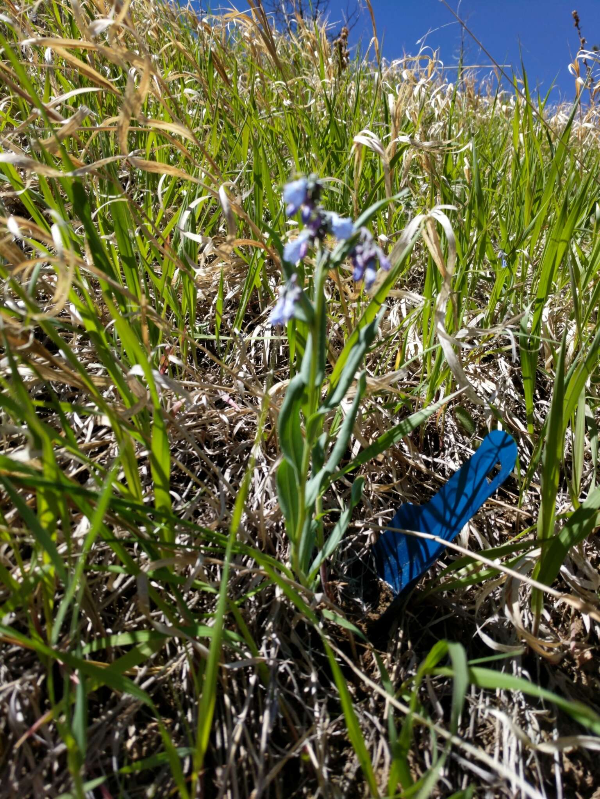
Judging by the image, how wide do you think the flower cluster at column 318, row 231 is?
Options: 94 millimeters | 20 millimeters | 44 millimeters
44 millimeters
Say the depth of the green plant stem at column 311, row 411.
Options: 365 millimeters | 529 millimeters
365 millimeters
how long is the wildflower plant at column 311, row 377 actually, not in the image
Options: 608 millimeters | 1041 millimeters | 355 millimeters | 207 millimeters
207 millimeters
